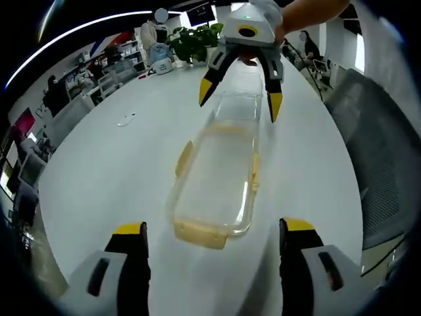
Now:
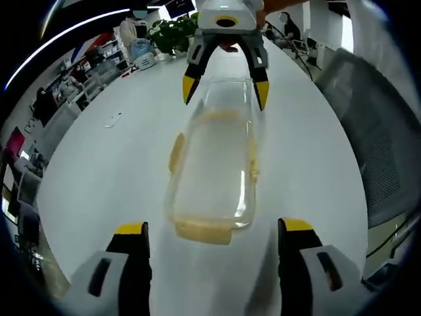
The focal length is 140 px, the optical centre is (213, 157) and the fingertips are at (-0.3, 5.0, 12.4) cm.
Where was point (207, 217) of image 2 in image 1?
[206, 223]
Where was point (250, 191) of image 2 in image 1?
[249, 202]
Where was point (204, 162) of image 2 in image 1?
[209, 170]
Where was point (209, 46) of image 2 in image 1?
[230, 55]
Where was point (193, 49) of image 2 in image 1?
[215, 55]
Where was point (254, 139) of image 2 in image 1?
[258, 154]
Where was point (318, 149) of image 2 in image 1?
[321, 167]
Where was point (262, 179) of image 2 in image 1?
[264, 190]
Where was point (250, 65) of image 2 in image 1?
[266, 77]
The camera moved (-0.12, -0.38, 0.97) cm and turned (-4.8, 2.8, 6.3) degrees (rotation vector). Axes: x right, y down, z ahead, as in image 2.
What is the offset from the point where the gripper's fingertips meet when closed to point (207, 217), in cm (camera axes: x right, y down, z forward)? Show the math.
Match in image 1: (206, 223)
Lens distortion: small
Corrected for the turn = (206, 223) rotated by (4.8, -2.8, -6.3) degrees = (206, 210)
Disparity in y = 210 - 217 = -7 px, too small to triangulate
Depth by eye ~ 15.3 cm
Right of the camera ~ -0.8 cm
Down from the camera ~ 7.0 cm
From the fingertips = (right, down, depth) - fingertips = (-0.8, 7.0, 15.3) - (-0.3, 5.0, 12.4) = (-0.5, 2.0, 2.9) cm
Would closing now pinch that exact spot? no
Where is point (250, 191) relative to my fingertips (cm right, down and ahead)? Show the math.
Match in image 1: (249, 202)
Lens distortion: small
Corrected for the turn = (249, 202) rotated by (4.8, -2.8, -6.3) degrees = (245, 185)
Disparity in y = 185 - 191 = -6 px, too small to triangulate
Depth by eye ~ 16.4 cm
Right of the camera ~ 4.5 cm
Down from the camera ~ 4.1 cm
From the fingertips = (right, down, depth) - fingertips = (4.5, 4.1, 16.4) - (-0.3, 5.0, 12.4) = (4.8, -0.9, 4.0) cm
Would closing now pinch that exact spot? no
